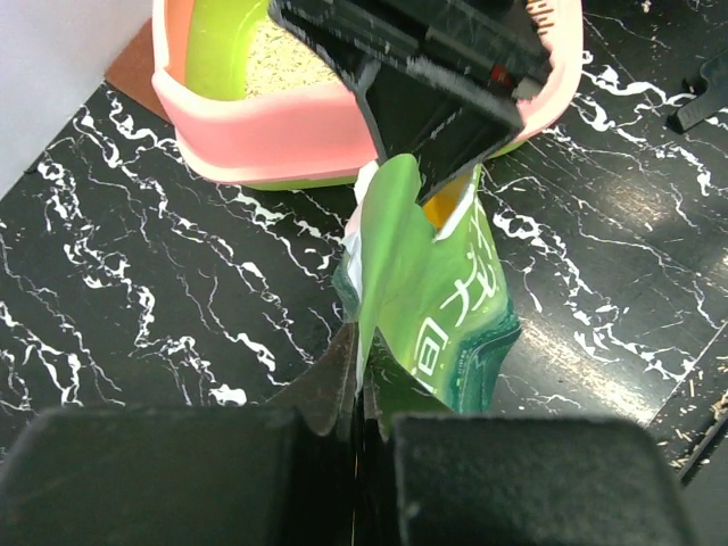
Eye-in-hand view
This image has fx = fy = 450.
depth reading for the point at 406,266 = 0.155m
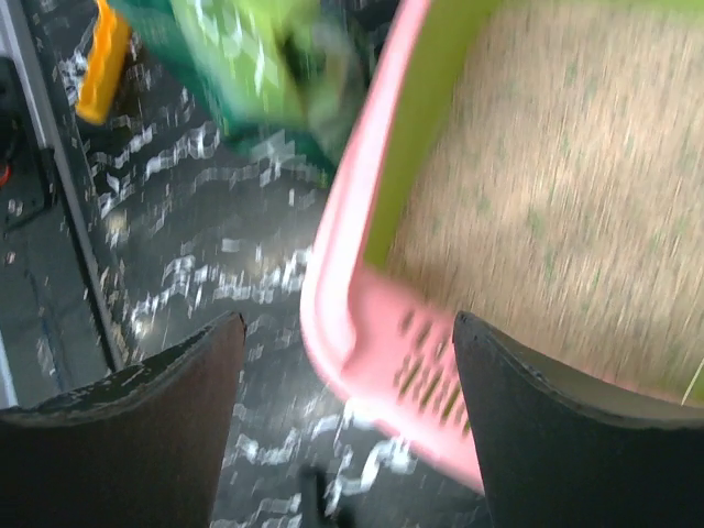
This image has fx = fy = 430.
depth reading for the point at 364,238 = 0.243m
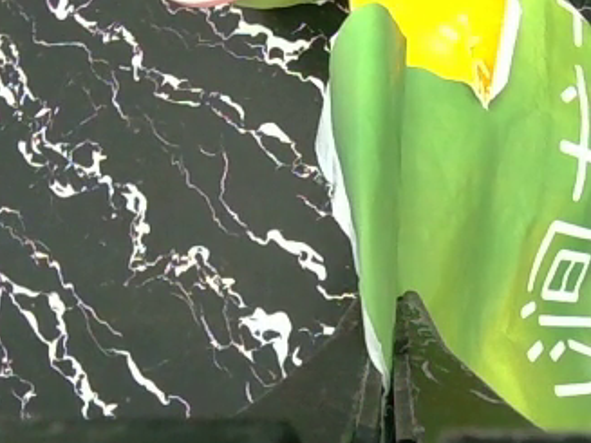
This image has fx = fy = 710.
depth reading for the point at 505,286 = 0.177m
